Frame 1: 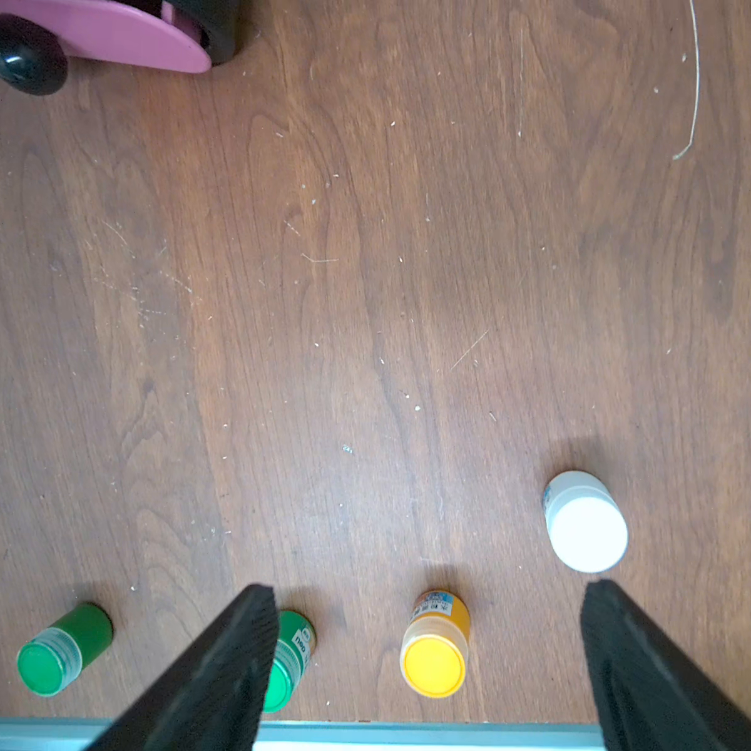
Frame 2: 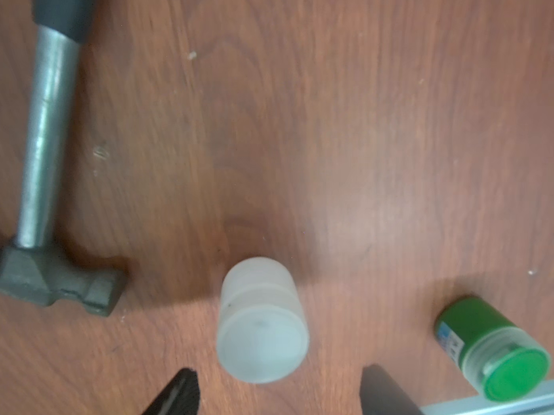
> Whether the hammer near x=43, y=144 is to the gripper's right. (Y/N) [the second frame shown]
N
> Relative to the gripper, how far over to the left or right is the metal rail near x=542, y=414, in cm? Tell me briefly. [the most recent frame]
It's 18.8 cm to the right.
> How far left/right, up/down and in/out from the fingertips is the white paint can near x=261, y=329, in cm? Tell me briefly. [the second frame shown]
Should be 0.7 cm to the left, 1.8 cm up and 0.2 cm forward.
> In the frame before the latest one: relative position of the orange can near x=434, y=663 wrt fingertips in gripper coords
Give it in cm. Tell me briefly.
Shift 0.2 cm to the left, 12.4 cm down and 6.2 cm forward.
